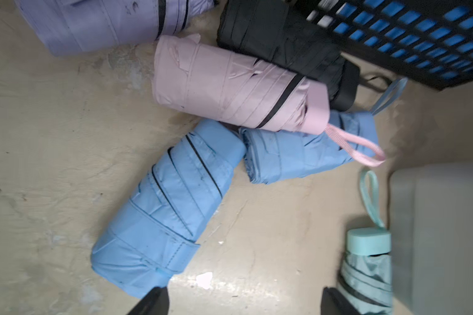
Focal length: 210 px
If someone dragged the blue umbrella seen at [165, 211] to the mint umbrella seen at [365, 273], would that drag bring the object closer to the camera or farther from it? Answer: farther
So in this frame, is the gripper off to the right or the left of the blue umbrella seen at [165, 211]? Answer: right
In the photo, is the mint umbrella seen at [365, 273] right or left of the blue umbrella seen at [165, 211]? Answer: right
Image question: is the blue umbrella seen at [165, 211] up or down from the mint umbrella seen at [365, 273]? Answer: up
